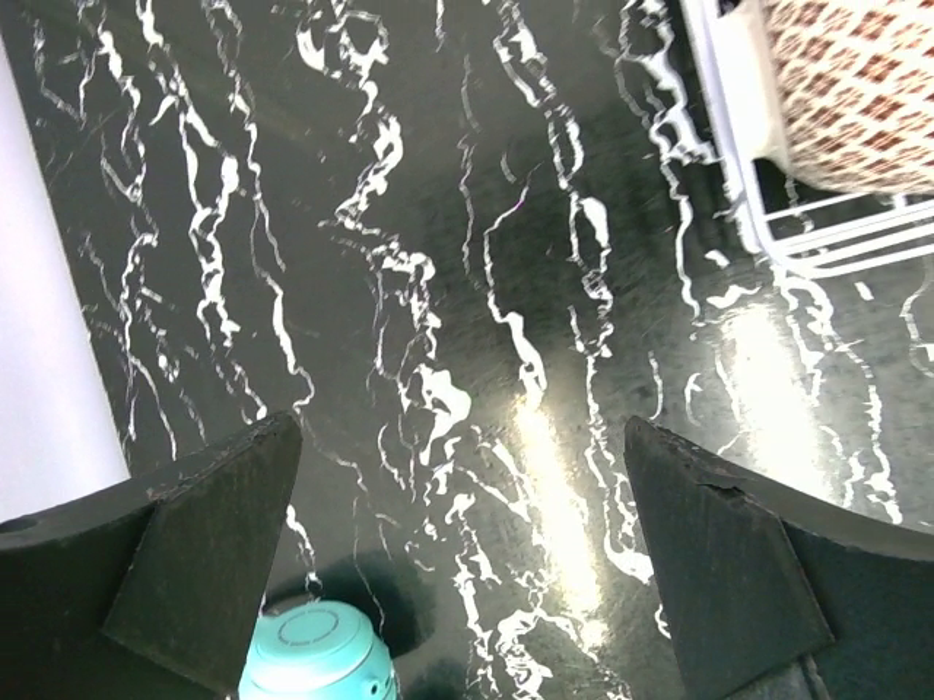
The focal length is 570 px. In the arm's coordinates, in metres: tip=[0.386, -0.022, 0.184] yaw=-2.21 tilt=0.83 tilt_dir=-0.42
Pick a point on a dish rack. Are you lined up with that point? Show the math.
Dish rack: pixel (727, 43)
Going straight down, the gripper lands at: (538, 373)
Error right in the image ≈ 0.076 m
Error up in the image ≈ 0.127 m
Image right, in the arm's axes = (cos(yaw), sin(yaw)) = (cos(-2.21), sin(-2.21)) = (-0.597, -0.803)
Image up, in the arm's axes = (-sin(yaw), cos(yaw)) = (0.803, -0.597)
Move = error right × image right + error up × image up = 0.076 × (-0.597, -0.803) + 0.127 × (0.803, -0.597) = (0.057, -0.137) m
New position = tip + move = (0.386, -0.022) + (0.057, -0.137) = (0.443, -0.159) m
Distance to move = √(0.057² + (-0.137)²) = 0.148 m
Lined up (within 0.02 m)? 0.148 ≥ 0.02, so no
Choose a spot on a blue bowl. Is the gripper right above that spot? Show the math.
Blue bowl: pixel (318, 649)
Going straight down, the gripper lands at: (538, 373)
Error right in the image ≈ -0.106 m
Error up in the image ≈ -0.145 m
Image right, in the arm's axes = (cos(yaw), sin(yaw)) = (cos(-2.21), sin(-2.21)) = (-0.597, -0.803)
Image up, in the arm's axes = (-sin(yaw), cos(yaw)) = (0.803, -0.597)
Move = error right × image right + error up × image up = -0.106 × (-0.597, -0.803) + (-0.145) × (0.803, -0.597) = (-0.053, 0.172) m
New position = tip + move = (0.386, -0.022) + (-0.053, 0.172) = (0.333, 0.150) m
Distance to move = √((-0.053)² + 0.172²) = 0.180 m
Lined up (within 0.02 m)? 0.180 ≥ 0.02, so no
